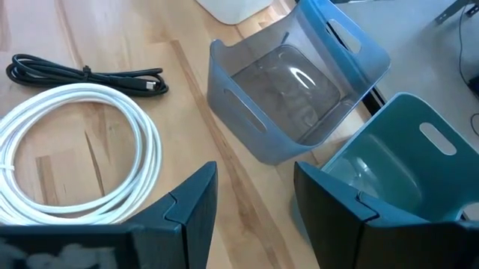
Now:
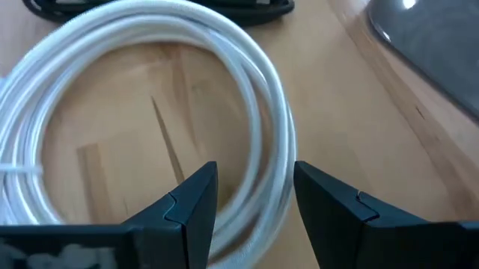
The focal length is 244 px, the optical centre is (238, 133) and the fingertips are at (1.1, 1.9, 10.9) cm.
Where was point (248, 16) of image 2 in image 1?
[141, 94]
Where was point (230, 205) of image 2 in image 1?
[120, 187]
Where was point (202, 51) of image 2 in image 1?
[116, 108]
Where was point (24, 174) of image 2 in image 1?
[4, 169]
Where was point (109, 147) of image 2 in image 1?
[57, 158]
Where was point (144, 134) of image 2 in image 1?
[78, 151]
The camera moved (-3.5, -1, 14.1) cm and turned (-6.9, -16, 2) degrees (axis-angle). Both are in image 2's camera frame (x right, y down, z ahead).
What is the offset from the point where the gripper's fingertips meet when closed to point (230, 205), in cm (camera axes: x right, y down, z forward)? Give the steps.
In image 1: (120, 187)
Lens distortion: small
Corrected for the turn = (120, 187) rotated by (6.9, 16, -2) degrees = (198, 156)
Disparity in y = 156 - 205 = -49 px
Pixels from centre = 156 - 133 = 23 px
Depth = (focal length × move down - pixels from centre × move ahead) / disparity = (244 × (-1) - 23 × 14.1) / (-49) = (-244 - 324.3) / (-49) = -568.3 / (-49) = 11.6 cm
Right of the camera = (x - centre x) × depth / focal length = (230 - 238) × 11.6 / 244 = -0.4 cm
Down from the camera = (y - centre y) × depth / focal length = (205 - 133) × 11.6 / 244 = 3.4 cm
From the fingertips = (right, down, depth) - fingertips = (-0.4, 3.4, 11.6) - (1.1, 1.9, 10.9) = (-1.5, 1.5, 0.7) cm
Between the fingers? maybe
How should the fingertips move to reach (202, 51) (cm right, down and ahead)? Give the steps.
In image 1: (116, 108)
Lens distortion: small
Corrected for the turn = (116, 108) rotated by (6.9, 16, -2) degrees = (190, 84)
Disparity in y = 84 - 51 = 33 px
Pixels from centre = 84 - 133 = -49 px
Depth = (focal length × move down - pixels from centre × move ahead) / disparity = (244 × (-1) - (-49) × 14.1) / 33 = (-244 - (-690.9)) / 33 = 446.9 / 33 = 13.5 cm
Right of the camera = (x - centre x) × depth / focal length = (202 - 238) × 13.5 / 244 = -2.0 cm
Down from the camera = (y - centre y) × depth / focal length = (51 - 133) × 13.5 / 244 = -4.5 cm
From the fingertips = (right, down, depth) - fingertips = (-2.0, -4.5, 13.5) - (1.1, 1.9, 10.9) = (-3.1, -6.4, 2.6) cm
Between the fingers? no
